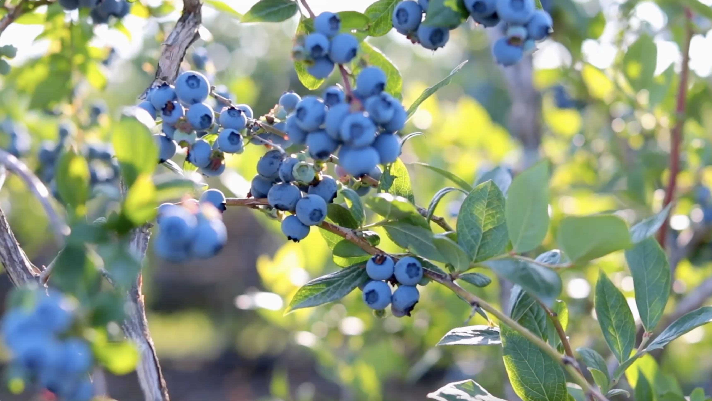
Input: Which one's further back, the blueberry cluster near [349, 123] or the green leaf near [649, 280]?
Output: the green leaf
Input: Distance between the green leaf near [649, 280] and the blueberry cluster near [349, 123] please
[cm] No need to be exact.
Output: 19 cm
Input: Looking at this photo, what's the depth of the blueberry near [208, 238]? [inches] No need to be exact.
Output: 14 in
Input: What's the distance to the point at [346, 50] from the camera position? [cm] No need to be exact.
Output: 40 cm
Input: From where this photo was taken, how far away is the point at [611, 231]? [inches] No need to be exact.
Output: 15 in
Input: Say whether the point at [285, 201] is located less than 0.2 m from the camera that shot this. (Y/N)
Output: N
